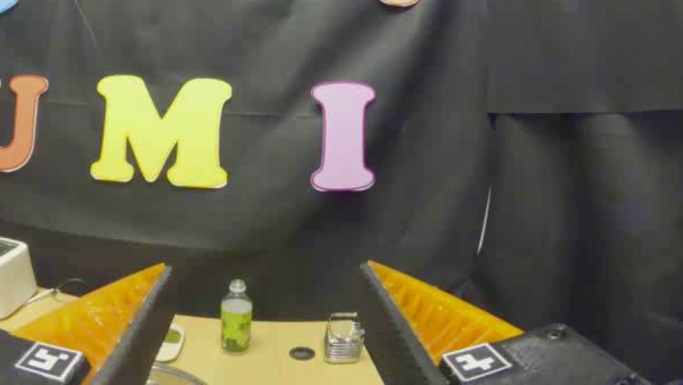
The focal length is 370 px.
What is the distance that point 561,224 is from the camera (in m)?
0.78

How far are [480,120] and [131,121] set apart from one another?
963 mm

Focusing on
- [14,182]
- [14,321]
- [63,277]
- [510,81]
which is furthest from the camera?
[510,81]

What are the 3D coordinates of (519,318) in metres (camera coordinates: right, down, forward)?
(0.492, 0.398, 0.852)

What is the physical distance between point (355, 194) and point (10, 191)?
0.91 metres

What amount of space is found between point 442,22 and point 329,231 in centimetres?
74.8

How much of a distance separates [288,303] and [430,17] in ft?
3.25

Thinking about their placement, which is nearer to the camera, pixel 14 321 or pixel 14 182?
pixel 14 321

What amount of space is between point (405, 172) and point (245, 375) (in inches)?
27.31

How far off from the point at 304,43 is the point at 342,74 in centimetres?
13.4

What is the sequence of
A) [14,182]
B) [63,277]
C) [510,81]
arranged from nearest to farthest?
[14,182]
[63,277]
[510,81]

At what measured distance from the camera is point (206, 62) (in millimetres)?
808

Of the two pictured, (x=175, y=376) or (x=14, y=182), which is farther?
(x=14, y=182)

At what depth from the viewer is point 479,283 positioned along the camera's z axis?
3.364 ft

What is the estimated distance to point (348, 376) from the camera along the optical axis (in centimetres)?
67.3

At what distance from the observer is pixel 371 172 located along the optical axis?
3.164ft

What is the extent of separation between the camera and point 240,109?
33.46 inches

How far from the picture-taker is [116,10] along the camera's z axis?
696mm

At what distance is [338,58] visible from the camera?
0.89 meters

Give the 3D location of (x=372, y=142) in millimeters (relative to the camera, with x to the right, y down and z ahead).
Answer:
(83, -143, 939)

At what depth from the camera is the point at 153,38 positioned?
2.467 ft

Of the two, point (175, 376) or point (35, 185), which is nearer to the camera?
point (175, 376)

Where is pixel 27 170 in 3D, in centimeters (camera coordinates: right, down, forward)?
(-76.3, -2.4, 65.4)
